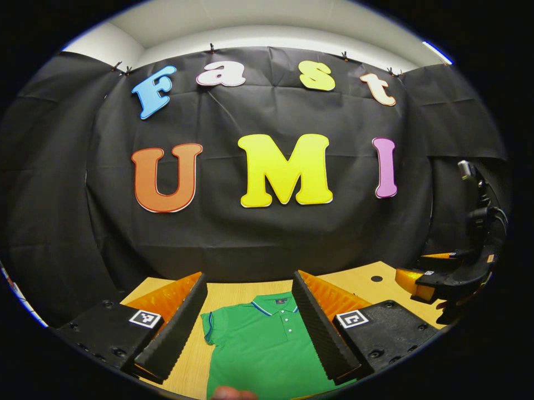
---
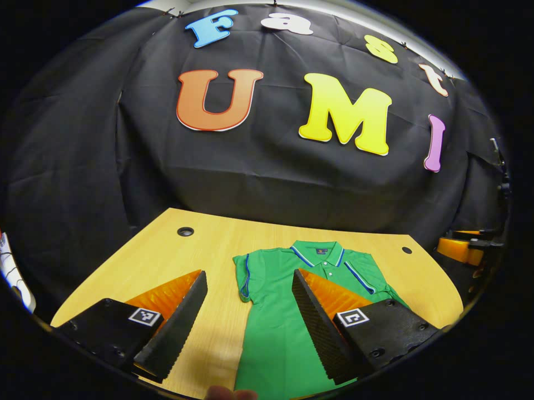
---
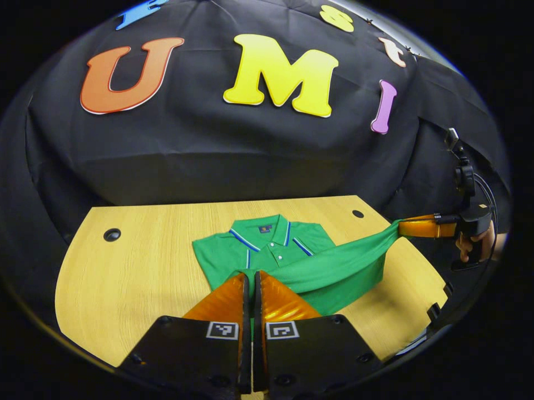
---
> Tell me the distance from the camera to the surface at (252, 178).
about 21 inches
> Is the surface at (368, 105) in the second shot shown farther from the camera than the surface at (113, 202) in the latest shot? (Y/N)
Y
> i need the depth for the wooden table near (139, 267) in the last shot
about 11 inches
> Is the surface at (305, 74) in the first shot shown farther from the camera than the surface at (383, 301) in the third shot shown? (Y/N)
Y
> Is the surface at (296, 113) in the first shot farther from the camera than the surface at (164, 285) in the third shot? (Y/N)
Y
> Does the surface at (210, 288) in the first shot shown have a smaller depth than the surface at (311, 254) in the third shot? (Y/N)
N
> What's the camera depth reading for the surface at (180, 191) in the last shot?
about 19 inches
